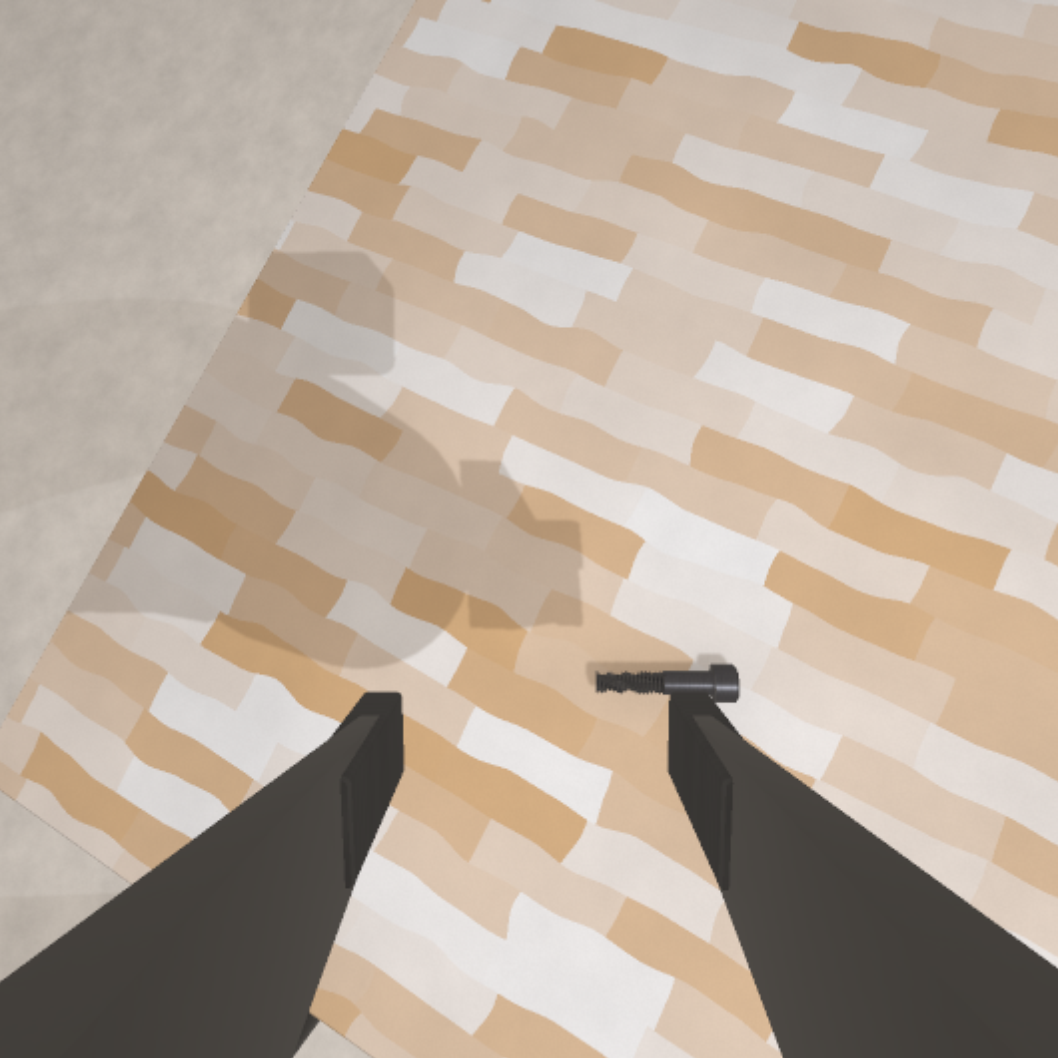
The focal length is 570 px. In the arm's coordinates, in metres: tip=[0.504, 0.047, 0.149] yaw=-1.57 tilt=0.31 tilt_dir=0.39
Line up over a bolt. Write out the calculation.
Bolt: pixel (677, 681)
Spot straight below the gripper: (562, 693)
Gap right in the picture ≈ 0.039 m
Gap up in the picture ≈ 0.006 m
Picture right, in the arm's axes = (cos(yaw), sin(yaw)) = (cos(-1.57), sin(-1.57)) = (0.001, -1.000)
Picture up, in the arm's axes = (-sin(yaw), cos(yaw)) = (1.000, 0.001)
Move = gap right × picture right + gap up × picture up = 0.039 × (0.001, -1.000) + 0.006 × (1.000, 0.001) = (0.006, -0.039) m
Target = tip + move = (0.504, 0.047) + (0.006, -0.039) = (0.510, 0.008) m
Distance to move = √(0.006² + (-0.039)²) = 0.039 m
Lined up before moving (within 0.02 m)? 0.039 ≥ 0.02, so no
